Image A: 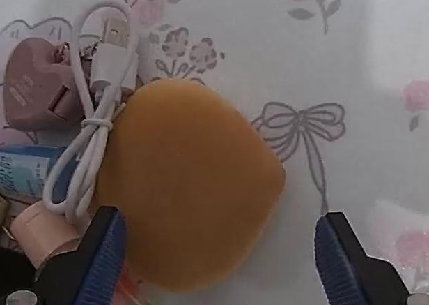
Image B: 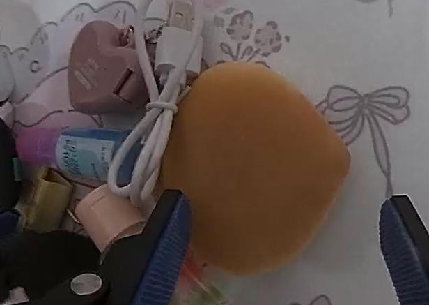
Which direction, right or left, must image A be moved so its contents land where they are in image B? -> right
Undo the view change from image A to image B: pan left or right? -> right
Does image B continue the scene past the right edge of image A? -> no
